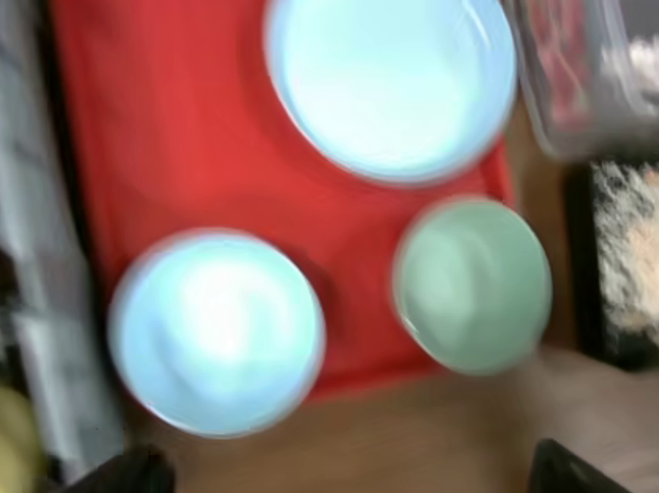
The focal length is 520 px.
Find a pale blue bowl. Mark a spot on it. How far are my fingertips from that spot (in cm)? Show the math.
Where the fingertips would meet: at (346, 467), depth ~ 9.5 cm
Pale blue bowl: at (217, 331), depth ~ 33.8 cm
Forward = object depth - fingertip depth = 33.8 - 9.5 = 24.3 cm
Right of the fingertips ~ -8.7 cm
Down from the fingertips ~ -0.4 cm
Total distance = sqrt(forward**2 + right**2 + down**2) = sqrt(24.3**2 + (-8.7)**2 + (-0.4)**2) = 25.8 cm
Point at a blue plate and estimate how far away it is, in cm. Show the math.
Location: (392, 79)
Edges: (277, 92), (514, 92)
Size in pixels = 514 - 277 = 237 px
True size ~ 17.9 cm
Depth = focal length * true size / size in pixels = 520 * 17.9 / 237 = 39.3 cm
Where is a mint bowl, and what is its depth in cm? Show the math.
Location: (473, 285)
Edges: (418, 222), (531, 349)
Size in pixels = sqrt((531 - 418)**2 + (349 - 222)**2) = 170 px
True size ~ 12.3 cm
Depth = focal length * true size / size in pixels = 520 * 12.3 / 170 = 37.6 cm
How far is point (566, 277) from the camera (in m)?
0.43
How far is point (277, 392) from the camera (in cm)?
31.8
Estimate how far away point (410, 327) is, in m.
0.37
